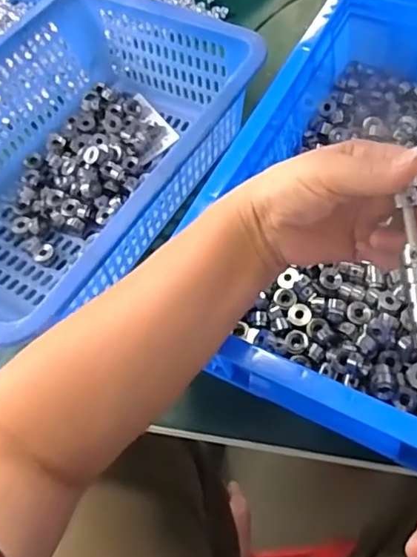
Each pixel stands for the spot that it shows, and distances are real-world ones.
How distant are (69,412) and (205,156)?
0.235 m

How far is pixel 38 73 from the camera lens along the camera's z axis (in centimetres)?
61.8

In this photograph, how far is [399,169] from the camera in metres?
0.285

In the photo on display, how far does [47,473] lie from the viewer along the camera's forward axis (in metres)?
0.333

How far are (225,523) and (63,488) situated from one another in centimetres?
50.0

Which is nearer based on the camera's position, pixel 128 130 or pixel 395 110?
pixel 395 110

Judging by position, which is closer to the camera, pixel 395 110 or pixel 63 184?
pixel 395 110

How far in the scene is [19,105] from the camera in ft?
2.021

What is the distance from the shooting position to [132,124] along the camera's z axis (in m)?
0.628

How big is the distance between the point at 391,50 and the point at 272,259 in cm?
35.9

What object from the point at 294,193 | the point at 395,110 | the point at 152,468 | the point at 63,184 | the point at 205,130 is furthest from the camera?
the point at 152,468

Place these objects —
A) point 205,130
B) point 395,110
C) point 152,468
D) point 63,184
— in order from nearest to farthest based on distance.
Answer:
point 205,130 < point 395,110 < point 63,184 < point 152,468

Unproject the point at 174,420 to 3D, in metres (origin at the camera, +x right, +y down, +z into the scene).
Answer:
(-0.027, 0.119, 0.496)

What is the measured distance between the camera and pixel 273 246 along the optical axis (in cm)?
35.2

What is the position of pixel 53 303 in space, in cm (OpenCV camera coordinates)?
(-10.7, 1.6, 41.2)

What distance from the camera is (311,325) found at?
1.562 feet

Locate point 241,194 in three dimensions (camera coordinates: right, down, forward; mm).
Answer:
(21, -54, 352)

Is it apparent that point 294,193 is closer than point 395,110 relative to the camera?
Yes

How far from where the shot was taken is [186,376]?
0.364m

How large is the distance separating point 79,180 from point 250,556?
0.687 metres

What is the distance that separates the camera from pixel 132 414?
34.9 cm

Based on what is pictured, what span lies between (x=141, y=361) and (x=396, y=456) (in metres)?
0.214

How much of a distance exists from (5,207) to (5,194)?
1.4 cm
